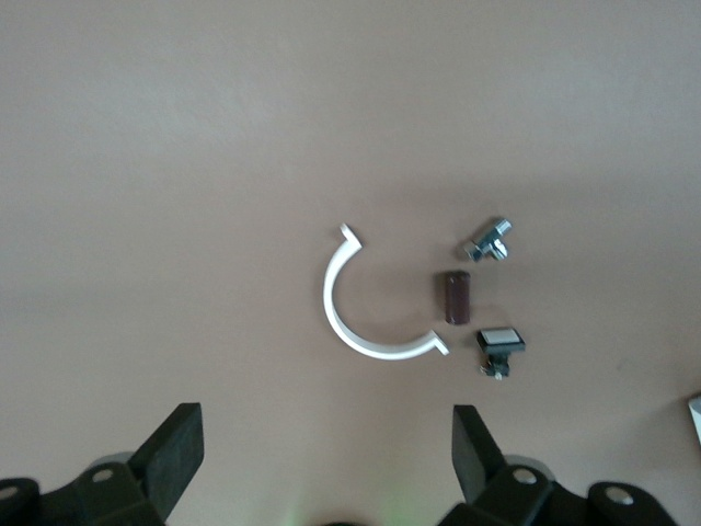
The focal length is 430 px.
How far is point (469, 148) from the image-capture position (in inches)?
18.76

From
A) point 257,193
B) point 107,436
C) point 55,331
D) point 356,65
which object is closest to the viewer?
point 356,65

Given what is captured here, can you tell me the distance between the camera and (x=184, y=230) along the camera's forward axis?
0.492 metres

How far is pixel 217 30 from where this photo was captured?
435 millimetres

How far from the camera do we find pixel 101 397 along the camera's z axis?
0.550m

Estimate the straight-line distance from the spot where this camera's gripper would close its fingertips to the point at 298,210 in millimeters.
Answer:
354

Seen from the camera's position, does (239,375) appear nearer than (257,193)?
No

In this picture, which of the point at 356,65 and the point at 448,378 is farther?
the point at 448,378

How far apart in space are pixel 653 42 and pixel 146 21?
0.534 meters

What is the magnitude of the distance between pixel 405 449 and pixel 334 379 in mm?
148

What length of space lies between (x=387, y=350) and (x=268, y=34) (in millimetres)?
380

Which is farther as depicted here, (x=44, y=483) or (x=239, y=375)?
(x=44, y=483)

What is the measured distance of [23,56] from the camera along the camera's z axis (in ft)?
1.432

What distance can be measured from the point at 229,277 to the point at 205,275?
29 mm

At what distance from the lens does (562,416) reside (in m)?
0.581

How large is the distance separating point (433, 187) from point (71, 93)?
0.404 meters

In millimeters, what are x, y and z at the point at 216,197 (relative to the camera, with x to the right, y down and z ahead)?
(-157, -80, 483)

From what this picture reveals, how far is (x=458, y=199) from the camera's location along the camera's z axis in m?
0.492

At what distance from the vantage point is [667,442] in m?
0.599

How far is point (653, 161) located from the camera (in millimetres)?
487

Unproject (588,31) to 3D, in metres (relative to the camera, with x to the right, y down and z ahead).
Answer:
(0.249, -0.251, 0.446)

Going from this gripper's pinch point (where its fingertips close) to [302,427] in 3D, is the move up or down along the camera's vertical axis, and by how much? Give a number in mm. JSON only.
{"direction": "down", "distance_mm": 154}

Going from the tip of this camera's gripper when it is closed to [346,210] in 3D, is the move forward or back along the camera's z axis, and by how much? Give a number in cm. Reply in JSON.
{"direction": "forward", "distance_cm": 32.8}

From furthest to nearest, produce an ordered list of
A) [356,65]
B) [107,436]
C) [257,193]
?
[107,436] > [257,193] > [356,65]

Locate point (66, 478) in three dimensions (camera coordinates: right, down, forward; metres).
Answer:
(-0.398, 0.291, 0.582)

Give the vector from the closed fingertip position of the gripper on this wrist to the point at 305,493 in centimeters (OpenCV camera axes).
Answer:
(-6.0, 26.0, 43.8)

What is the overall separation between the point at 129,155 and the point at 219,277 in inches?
6.60
